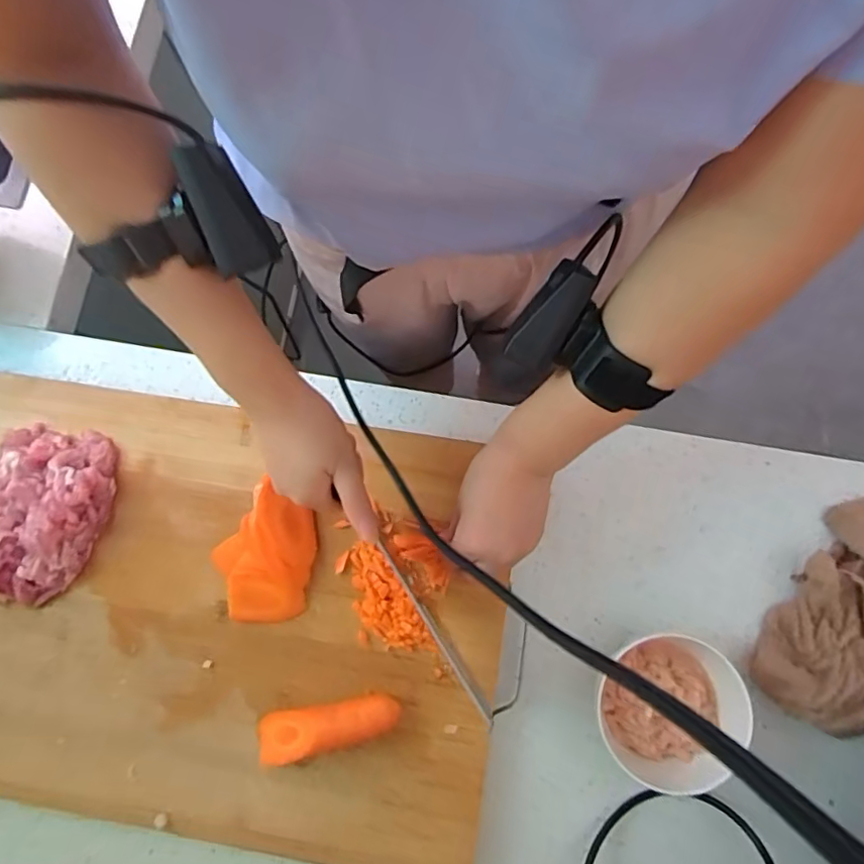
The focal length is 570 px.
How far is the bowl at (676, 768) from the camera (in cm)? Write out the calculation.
Endpoints: (676, 633), (676, 797)
Physical size ≈ 13.5 cm
Size in pixels = 797 − 633 = 164 px
Depth = focal length × physical size / size in pixels = 570 × 13.5 / 164 = 46.9 cm
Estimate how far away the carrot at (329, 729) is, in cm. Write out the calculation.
Endpoints: (257, 739), (401, 714)
Physical size ≈ 11.9 cm
Size in pixels = √((401 − 257)² + (739 − 714)²) = 146 px
Depth = focal length × physical size / size in pixels = 570 × 11.9 / 146 = 46.5 cm
